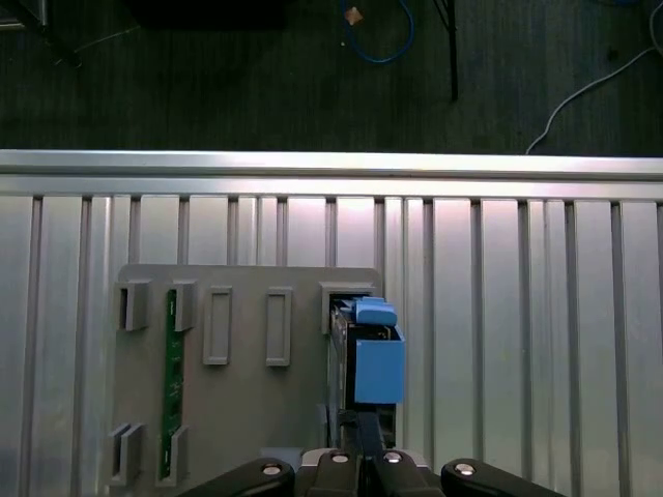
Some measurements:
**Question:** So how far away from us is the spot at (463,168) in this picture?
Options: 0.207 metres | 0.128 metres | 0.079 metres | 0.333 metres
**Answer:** 0.333 metres

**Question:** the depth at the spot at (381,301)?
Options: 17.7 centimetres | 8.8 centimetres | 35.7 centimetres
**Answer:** 17.7 centimetres

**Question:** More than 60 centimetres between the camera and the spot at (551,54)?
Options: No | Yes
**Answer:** Yes

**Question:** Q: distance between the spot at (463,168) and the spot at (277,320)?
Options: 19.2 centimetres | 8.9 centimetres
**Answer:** 19.2 centimetres

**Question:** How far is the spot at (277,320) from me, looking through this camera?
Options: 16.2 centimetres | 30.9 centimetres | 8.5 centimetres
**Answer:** 30.9 centimetres

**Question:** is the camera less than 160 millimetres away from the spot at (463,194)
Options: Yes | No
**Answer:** No

